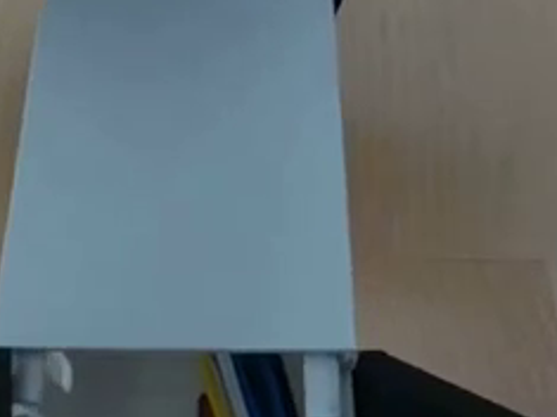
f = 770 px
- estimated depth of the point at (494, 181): 7.1 inches
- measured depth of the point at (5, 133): 7.2 inches
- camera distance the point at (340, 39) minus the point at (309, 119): 3.7 inches
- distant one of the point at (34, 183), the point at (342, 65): the point at (342, 65)
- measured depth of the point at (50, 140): 4.0 inches
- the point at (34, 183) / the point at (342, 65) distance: 4.5 inches
